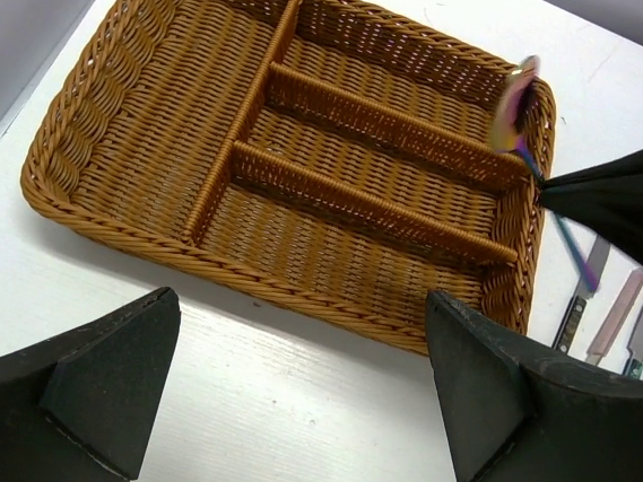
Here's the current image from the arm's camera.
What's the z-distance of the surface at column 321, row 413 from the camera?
35.5cm.
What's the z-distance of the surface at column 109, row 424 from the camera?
9.9cm.
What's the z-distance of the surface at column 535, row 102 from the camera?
43.7cm.
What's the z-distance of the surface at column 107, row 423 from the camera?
9.8cm.
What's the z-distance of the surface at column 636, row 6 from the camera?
55.7cm.
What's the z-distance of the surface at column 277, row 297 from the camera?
31.6cm.
